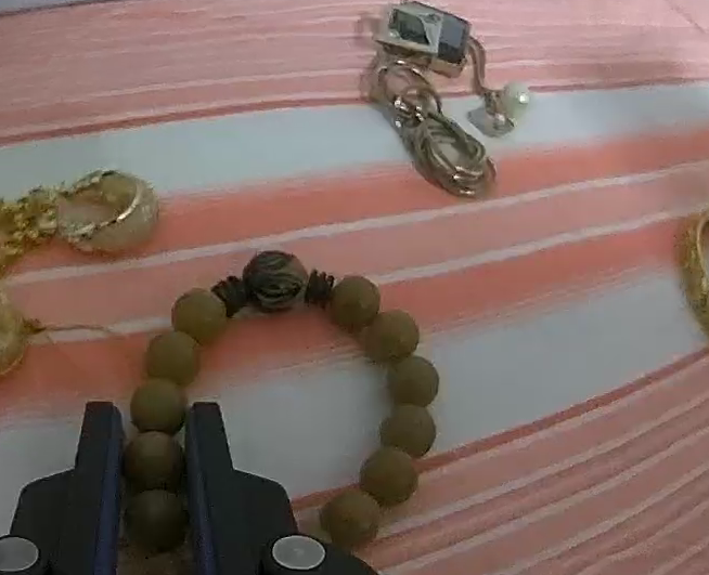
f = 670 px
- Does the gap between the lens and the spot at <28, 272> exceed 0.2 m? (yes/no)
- No.
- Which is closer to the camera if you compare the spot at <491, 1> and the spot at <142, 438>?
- The spot at <142, 438>.
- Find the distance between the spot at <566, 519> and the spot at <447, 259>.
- 0.070 m.
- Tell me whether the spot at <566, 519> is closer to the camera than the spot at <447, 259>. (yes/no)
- Yes.
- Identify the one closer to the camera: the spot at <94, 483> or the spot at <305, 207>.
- The spot at <94, 483>.
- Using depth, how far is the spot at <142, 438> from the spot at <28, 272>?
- 0.050 m.
